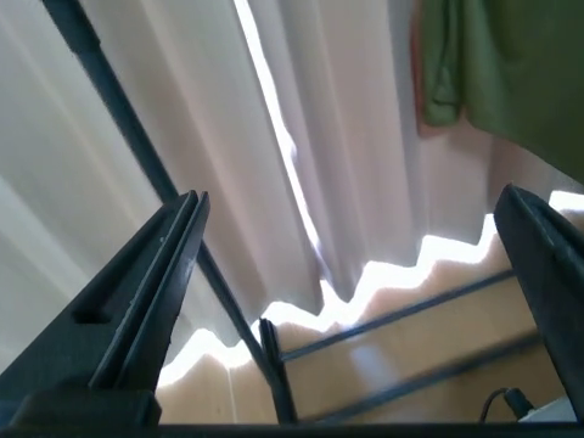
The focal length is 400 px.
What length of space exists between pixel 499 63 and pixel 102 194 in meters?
0.64

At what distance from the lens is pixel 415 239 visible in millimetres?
875

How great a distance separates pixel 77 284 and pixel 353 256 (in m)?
0.56

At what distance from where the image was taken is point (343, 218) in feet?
2.65

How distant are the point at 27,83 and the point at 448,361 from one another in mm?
862

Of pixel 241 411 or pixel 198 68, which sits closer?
pixel 198 68

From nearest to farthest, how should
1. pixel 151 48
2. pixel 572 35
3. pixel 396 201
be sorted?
pixel 572 35, pixel 151 48, pixel 396 201

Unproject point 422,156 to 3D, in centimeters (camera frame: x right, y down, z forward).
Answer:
(25.7, -12.4, 76.8)

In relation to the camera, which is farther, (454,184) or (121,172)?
(454,184)

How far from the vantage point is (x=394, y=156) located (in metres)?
0.71

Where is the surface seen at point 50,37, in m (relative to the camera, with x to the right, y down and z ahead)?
(-0.291, -0.220, 0.494)

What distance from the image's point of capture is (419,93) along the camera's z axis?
647 millimetres

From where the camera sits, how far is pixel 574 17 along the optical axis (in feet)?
1.37

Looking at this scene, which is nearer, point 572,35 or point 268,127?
point 572,35

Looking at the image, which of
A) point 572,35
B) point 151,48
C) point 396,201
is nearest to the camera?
point 572,35

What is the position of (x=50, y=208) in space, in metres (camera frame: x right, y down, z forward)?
(-0.380, -0.016, 0.643)

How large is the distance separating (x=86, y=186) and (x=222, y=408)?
53.8 centimetres

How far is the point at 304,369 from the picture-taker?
2.836 ft

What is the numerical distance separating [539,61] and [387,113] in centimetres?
23.2

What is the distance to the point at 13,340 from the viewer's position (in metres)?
0.85

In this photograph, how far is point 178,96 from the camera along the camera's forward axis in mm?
617

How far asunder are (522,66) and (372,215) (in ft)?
1.35

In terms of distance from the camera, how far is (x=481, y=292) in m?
0.88
